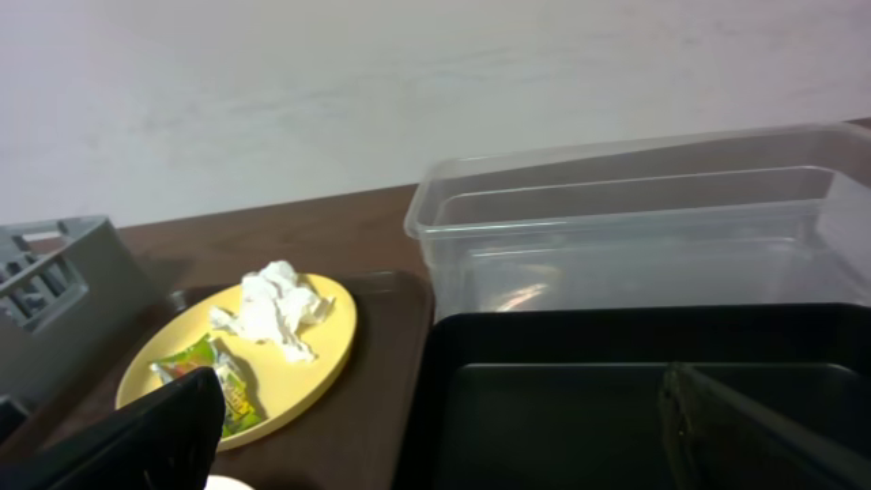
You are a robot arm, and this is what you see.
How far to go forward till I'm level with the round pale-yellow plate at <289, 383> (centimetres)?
about 18.4 cm

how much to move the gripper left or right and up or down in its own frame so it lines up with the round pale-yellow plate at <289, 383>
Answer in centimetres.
10.8 cm to the left / 16.1 cm down

